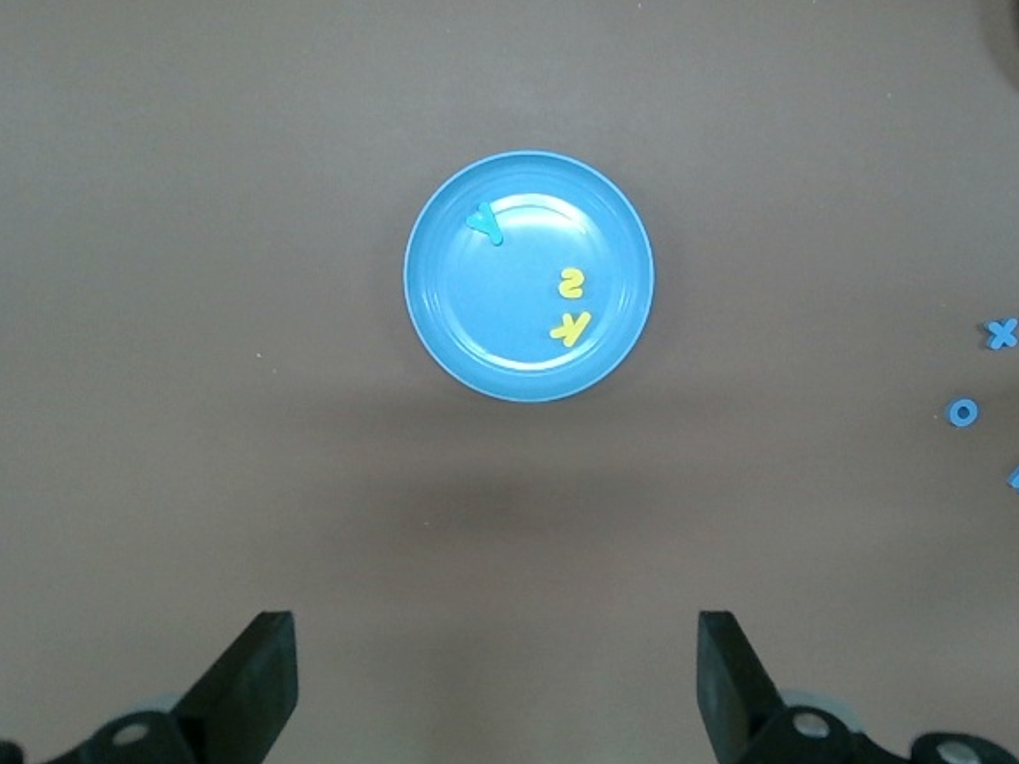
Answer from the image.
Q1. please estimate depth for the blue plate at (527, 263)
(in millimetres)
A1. 554

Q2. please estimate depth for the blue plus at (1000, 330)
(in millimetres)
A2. 576

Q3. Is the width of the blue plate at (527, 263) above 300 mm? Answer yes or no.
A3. No

